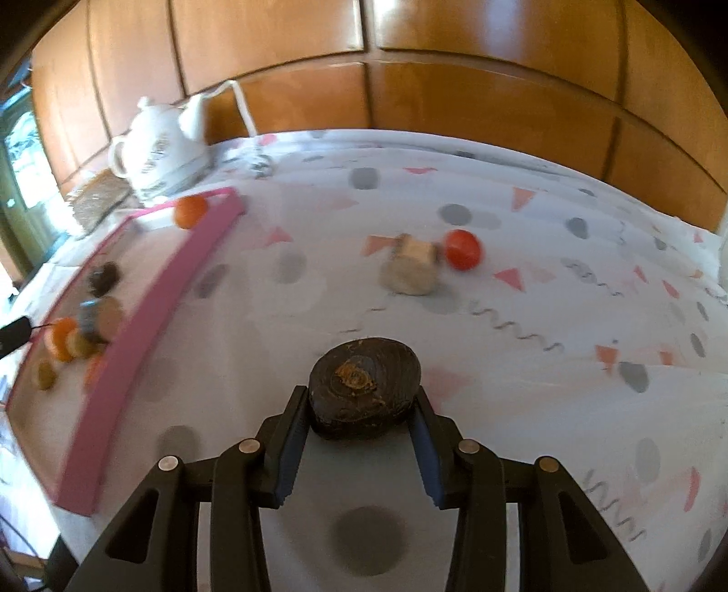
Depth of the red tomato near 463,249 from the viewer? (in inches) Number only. 7.1
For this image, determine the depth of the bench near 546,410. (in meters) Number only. 0.118
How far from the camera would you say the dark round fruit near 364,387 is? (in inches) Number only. 4.1
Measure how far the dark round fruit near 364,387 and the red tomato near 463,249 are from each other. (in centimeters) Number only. 12.7
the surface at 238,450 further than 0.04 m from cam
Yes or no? yes
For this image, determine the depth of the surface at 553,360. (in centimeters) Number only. 13.6
